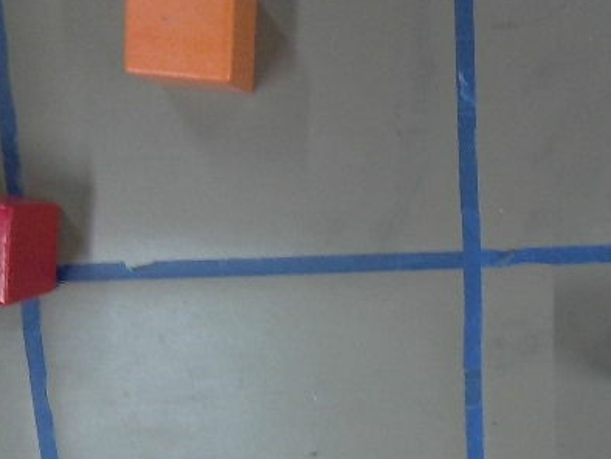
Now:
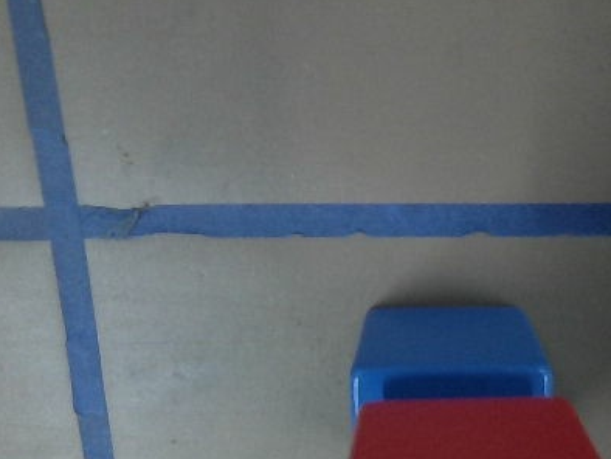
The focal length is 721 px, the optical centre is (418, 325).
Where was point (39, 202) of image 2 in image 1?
[460, 248]
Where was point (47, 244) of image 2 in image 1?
[461, 271]
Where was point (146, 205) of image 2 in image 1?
[518, 248]
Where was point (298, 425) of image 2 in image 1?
[589, 372]
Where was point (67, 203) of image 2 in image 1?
[475, 248]
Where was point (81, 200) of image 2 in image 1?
[482, 246]
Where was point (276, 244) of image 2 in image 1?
[585, 267]
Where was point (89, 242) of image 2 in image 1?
[483, 270]
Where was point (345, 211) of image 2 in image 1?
out of view
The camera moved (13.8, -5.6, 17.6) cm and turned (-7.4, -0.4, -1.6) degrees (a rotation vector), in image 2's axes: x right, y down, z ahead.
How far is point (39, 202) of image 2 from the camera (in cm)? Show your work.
Same point in image 1: (460, 248)
Lens distortion: small
With the camera's turn undone = (460, 248) rotated by (7.4, 0.4, 1.6) degrees = (470, 153)
Disparity in x = 470 - 39 = 431 px
Pixels from centre = 470 - 418 = 52 px
Depth = (focal length * move right - pixels from centre * move ahead) / disparity = (721 * 13.8 - 52 * 17.6) / 431 = (9949.8 - 915.2) / 431 = 9034.6 / 431 = 21.0 cm
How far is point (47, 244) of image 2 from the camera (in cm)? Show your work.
Same point in image 1: (461, 271)
Lens distortion: small
With the camera's turn undone = (461, 271) rotated by (7.4, 0.4, 1.6) degrees = (470, 177)
Disparity in x = 470 - 47 = 423 px
Pixels from centre = 470 - 418 = 52 px
Depth = (focal length * move right - pixels from centre * move ahead) / disparity = (721 * 13.8 - 52 * 17.6) / 423 = (9949.8 - 915.2) / 423 = 9034.6 / 423 = 21.4 cm
